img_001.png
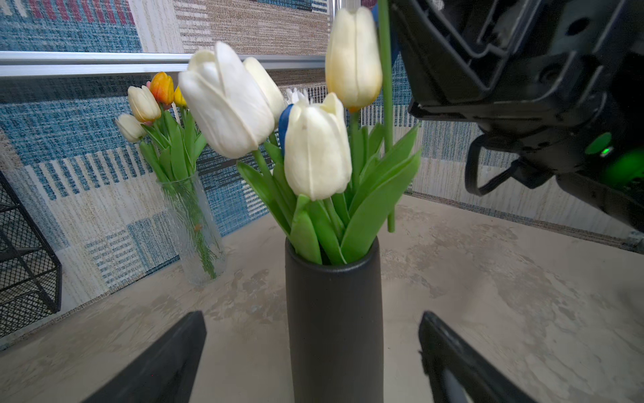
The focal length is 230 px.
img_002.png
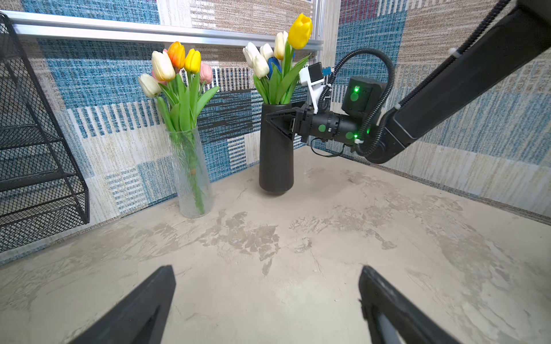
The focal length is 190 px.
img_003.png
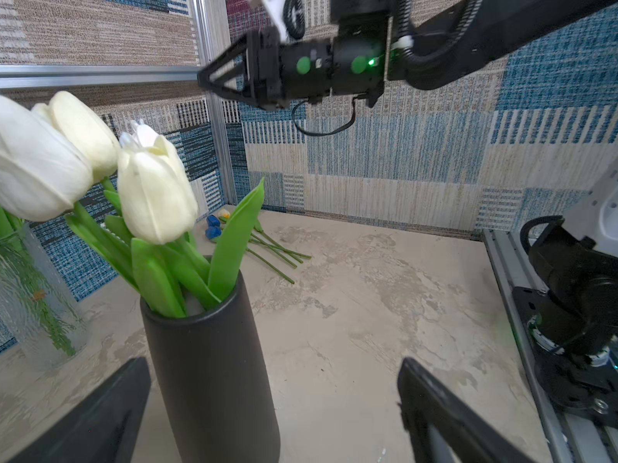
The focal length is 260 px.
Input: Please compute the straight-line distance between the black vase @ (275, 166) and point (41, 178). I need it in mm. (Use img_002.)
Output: The distance is about 468 millimeters.
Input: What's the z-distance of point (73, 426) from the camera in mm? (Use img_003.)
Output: 55 millimeters from the camera.
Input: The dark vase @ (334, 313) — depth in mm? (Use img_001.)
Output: I'd estimate 154 millimeters.
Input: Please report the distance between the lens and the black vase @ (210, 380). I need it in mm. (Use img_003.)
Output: 169 millimeters or so.
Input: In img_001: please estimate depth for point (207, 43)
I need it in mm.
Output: About 502 millimeters.
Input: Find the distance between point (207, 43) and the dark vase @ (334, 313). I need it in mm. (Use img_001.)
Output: They're about 577 millimeters apart.
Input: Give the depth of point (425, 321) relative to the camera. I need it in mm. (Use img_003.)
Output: 438 millimeters.
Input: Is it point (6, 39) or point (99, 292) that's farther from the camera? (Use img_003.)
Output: Looks like point (99, 292).
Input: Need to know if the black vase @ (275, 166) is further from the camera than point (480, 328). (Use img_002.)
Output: yes
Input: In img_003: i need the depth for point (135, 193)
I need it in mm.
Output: Point (135, 193) sits about 96 millimeters away.
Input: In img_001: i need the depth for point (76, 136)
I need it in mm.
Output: 396 millimeters from the camera.
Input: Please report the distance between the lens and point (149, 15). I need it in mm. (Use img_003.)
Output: It's roughly 543 millimeters from the lens.
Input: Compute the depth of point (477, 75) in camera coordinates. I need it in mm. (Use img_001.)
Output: Looks like 111 millimeters.
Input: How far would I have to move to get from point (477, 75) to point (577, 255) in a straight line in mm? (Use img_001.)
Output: I'd say 549 millimeters.
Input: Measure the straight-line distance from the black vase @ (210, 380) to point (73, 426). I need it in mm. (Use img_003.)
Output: Close to 125 millimeters.
